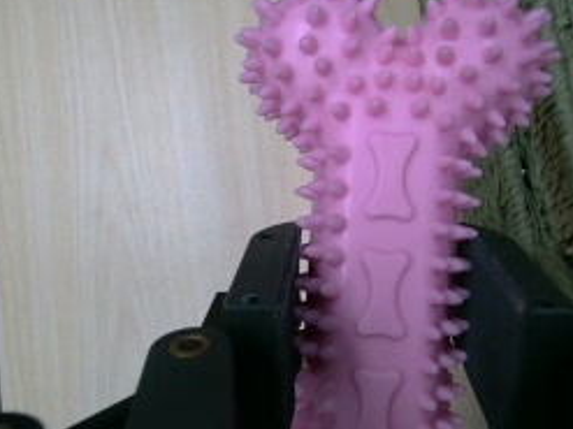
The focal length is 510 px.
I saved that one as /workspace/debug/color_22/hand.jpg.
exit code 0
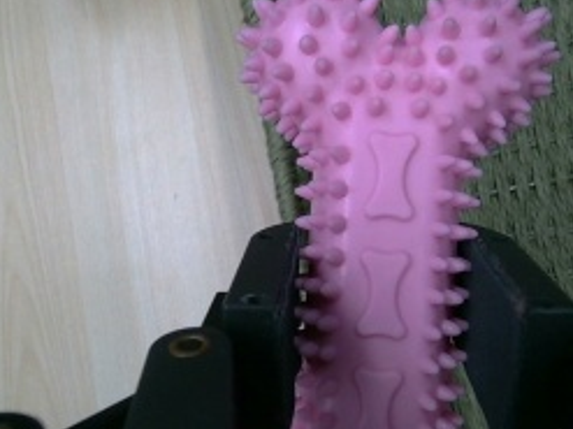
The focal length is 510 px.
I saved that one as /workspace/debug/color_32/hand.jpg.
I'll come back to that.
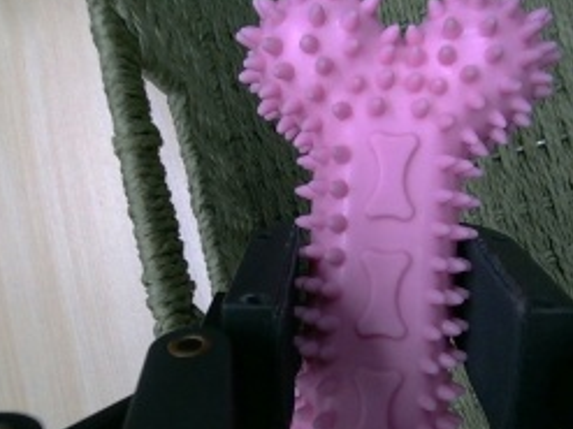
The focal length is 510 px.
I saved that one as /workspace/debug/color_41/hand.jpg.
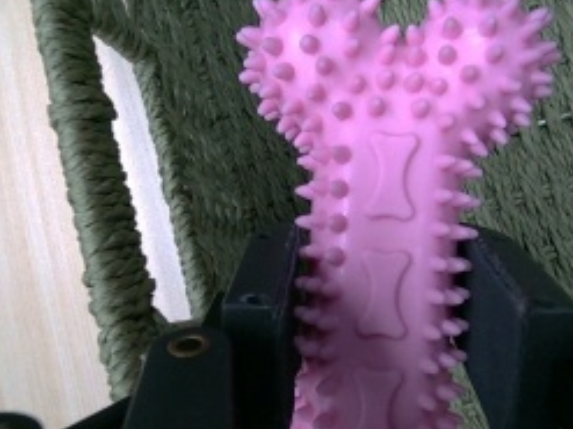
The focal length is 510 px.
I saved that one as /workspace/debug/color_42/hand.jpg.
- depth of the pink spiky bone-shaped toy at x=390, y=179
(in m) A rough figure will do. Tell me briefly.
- 0.08 m from the camera.
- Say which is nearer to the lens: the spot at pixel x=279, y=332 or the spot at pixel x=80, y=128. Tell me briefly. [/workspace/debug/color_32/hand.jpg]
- Going with the spot at pixel x=279, y=332.
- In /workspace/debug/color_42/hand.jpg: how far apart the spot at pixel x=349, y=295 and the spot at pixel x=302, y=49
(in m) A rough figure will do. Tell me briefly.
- Close to 0.04 m.
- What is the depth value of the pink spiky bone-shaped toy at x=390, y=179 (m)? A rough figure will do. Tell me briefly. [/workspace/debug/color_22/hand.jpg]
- 0.08 m, roughly.
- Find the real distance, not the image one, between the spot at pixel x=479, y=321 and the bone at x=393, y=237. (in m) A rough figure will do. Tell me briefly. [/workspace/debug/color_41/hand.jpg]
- Somewhere around 0.02 m.
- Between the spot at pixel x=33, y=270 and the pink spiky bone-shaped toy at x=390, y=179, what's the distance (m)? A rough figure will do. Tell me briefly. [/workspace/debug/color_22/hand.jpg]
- About 0.24 m apart.
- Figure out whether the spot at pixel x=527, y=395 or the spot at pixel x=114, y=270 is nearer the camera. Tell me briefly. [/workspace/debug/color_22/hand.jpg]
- The spot at pixel x=527, y=395 is nearer the lens.
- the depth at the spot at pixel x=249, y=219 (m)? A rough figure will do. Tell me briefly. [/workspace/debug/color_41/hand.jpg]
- About 0.24 m.
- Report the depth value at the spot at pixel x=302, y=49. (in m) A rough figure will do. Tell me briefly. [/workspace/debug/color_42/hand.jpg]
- Close to 0.08 m.
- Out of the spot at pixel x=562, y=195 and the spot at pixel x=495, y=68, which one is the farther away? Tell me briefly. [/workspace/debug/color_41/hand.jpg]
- The spot at pixel x=562, y=195 is further away.
